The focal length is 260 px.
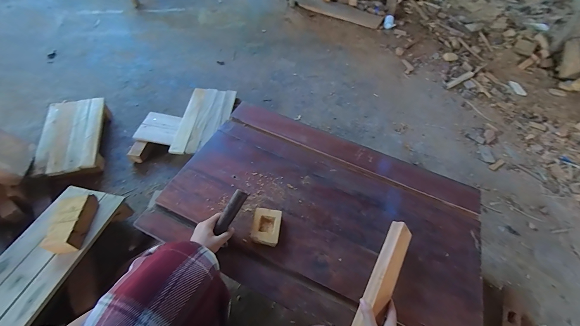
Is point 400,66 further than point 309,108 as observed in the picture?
Yes

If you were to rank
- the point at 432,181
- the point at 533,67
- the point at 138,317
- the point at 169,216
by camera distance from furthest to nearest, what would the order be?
1. the point at 533,67
2. the point at 432,181
3. the point at 169,216
4. the point at 138,317

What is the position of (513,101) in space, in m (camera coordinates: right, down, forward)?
(1.177, -0.326, 1.366)

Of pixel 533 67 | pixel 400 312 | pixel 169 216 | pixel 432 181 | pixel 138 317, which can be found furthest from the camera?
pixel 533 67

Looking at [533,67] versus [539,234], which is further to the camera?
[533,67]

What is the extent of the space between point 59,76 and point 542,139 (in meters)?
2.290

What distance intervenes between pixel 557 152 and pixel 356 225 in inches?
45.64

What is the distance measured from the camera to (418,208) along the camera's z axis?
70.4 cm

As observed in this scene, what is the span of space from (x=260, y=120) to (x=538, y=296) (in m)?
1.015

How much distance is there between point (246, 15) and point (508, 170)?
1.677 m

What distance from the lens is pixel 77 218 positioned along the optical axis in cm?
66.0

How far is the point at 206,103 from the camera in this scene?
3.376 ft

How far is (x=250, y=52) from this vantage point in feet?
4.688

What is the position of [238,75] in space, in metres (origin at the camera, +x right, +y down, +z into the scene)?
(-0.254, -0.432, 1.280)

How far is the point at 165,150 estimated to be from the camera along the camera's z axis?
95.8cm

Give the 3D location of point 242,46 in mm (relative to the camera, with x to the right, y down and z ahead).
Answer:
(-265, -647, 1442)

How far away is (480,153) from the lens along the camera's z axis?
111.8 centimetres

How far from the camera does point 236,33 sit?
1.526 meters

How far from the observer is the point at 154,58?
4.375 feet

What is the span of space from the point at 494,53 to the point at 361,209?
5.454 feet

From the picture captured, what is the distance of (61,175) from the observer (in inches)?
33.31

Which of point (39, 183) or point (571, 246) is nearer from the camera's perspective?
point (39, 183)

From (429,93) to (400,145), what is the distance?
0.435 meters
